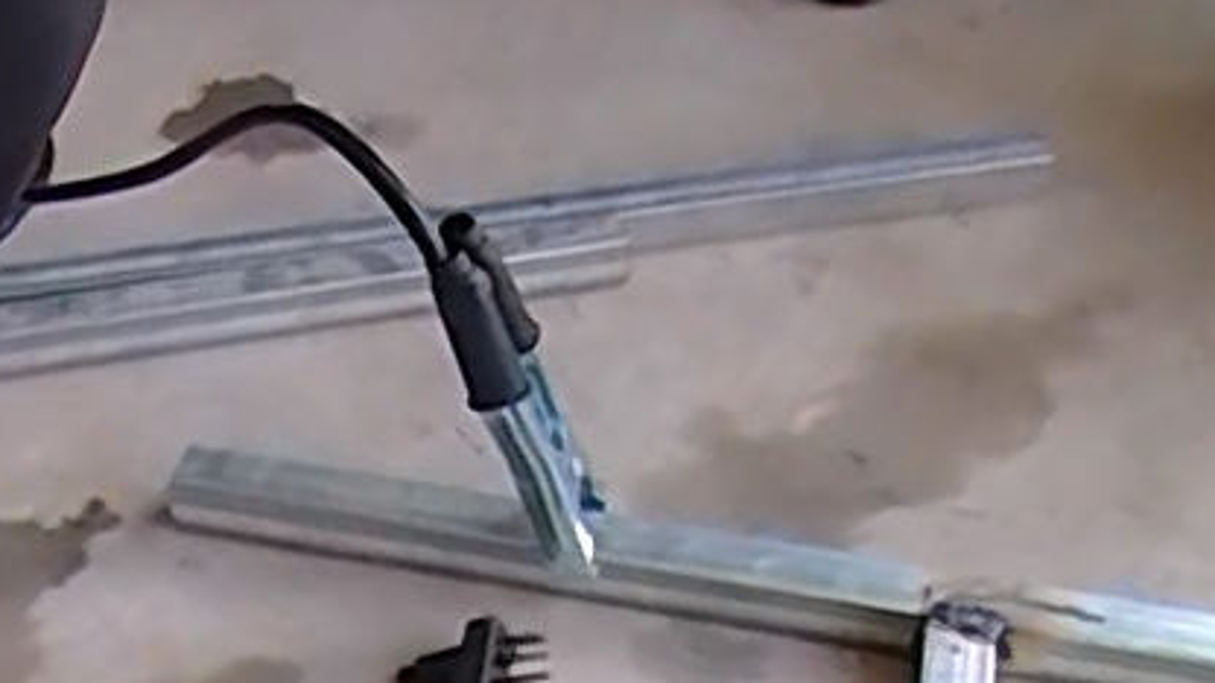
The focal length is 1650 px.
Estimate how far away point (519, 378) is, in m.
0.585
